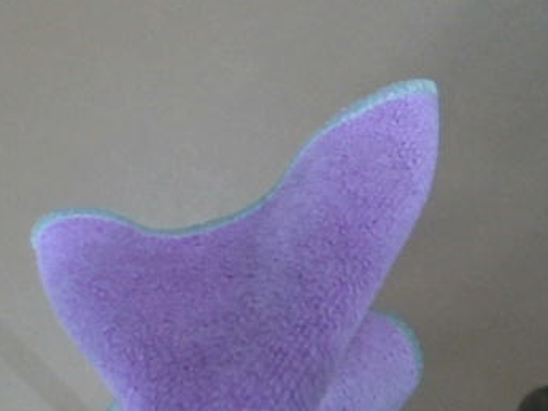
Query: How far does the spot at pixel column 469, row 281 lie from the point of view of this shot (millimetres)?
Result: Looks like 438 mm.
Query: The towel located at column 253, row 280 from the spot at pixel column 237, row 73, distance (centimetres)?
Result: Looks like 32.4 cm.
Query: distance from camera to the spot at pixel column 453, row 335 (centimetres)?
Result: Estimated at 45.1 cm.
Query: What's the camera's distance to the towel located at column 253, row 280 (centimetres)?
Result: That's 15.5 cm.
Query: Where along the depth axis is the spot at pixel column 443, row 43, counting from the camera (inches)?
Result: About 16.1 in.
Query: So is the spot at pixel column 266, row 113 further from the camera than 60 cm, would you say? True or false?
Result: False.
